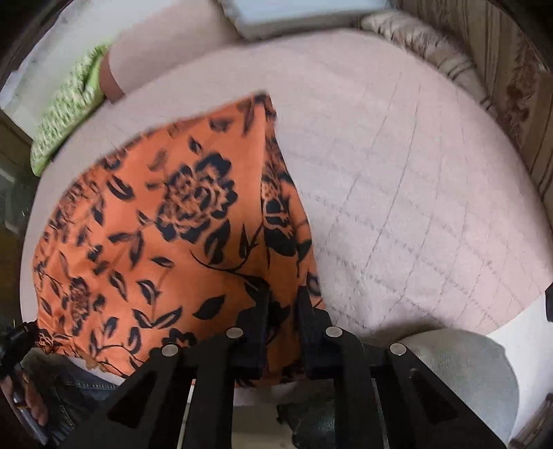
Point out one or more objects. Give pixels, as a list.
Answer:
- striped cushion (446, 58)
- light pillow (304, 13)
- green patterned cushion (69, 107)

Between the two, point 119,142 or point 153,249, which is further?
point 119,142

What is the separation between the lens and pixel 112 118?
1.187ft

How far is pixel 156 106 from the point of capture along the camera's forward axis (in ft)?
1.015

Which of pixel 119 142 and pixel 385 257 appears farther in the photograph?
pixel 119 142

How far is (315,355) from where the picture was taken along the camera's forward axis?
69mm

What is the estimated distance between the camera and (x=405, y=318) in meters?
0.132

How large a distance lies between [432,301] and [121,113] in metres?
0.659

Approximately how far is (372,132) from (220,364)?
0.220 meters

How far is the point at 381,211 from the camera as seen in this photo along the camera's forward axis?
15.3cm

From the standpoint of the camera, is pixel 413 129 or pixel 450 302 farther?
pixel 413 129

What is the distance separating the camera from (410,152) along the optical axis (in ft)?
0.538

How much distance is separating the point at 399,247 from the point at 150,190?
22.8 cm

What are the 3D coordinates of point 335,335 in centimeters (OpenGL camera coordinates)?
(2.3, -4.0, -7.6)

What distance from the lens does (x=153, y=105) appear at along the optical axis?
314 mm

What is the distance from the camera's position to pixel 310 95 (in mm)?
214

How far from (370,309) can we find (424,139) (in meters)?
0.178

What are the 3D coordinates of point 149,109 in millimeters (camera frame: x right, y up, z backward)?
(-257, 252, -313)
